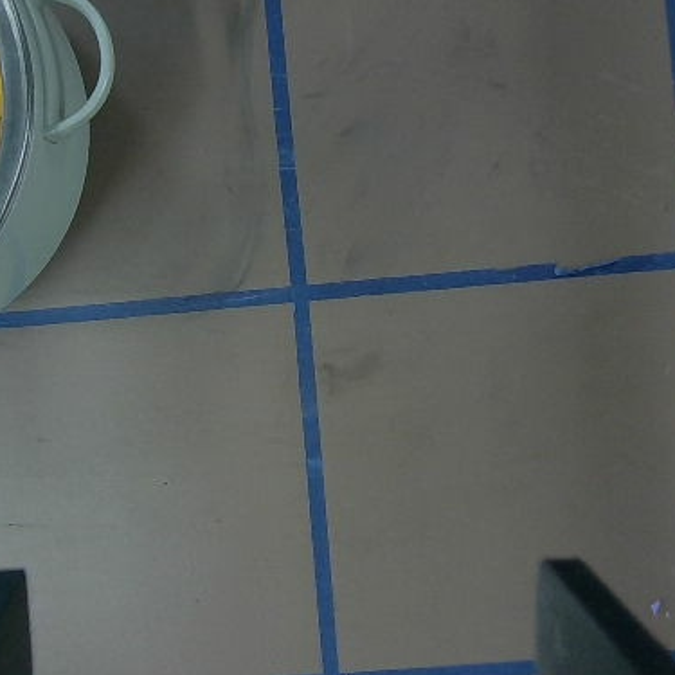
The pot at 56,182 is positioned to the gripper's left.
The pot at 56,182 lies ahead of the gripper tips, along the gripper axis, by 294 mm.
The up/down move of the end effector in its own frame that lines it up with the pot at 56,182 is 80 mm up.
